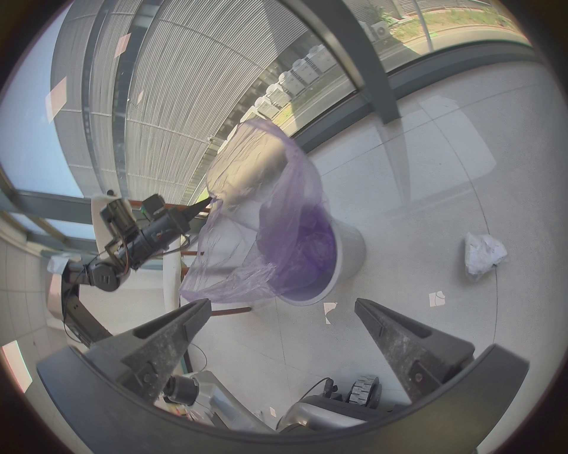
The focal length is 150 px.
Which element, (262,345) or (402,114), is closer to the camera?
(402,114)

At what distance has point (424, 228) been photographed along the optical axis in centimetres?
30.9

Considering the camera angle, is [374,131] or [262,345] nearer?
[374,131]

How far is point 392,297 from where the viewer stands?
350 mm

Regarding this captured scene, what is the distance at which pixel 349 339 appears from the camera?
1.350 feet

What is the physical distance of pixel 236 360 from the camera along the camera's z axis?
89.4 cm

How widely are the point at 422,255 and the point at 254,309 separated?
0.794 m

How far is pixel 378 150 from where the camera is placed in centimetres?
41.2

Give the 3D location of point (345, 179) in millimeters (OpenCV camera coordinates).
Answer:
(211, -164, 492)

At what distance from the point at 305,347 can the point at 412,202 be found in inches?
25.46

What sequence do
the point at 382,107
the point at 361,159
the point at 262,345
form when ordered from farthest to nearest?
1. the point at 262,345
2. the point at 361,159
3. the point at 382,107

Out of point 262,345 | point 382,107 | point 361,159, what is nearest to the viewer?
point 382,107

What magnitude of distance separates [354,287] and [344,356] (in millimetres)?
257

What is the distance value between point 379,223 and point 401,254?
108mm

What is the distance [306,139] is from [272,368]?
1122 mm

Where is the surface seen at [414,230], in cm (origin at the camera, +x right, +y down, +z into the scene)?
(34.7, 0.8, 33.0)

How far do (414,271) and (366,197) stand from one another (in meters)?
0.255

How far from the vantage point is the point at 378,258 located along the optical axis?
1.302ft

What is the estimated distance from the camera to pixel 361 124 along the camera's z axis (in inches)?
17.64

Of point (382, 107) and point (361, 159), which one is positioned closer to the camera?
point (382, 107)

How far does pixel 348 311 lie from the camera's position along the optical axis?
0.437m

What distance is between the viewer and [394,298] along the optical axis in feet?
1.129

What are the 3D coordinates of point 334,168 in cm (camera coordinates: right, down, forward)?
(18.5, -21.6, 52.2)
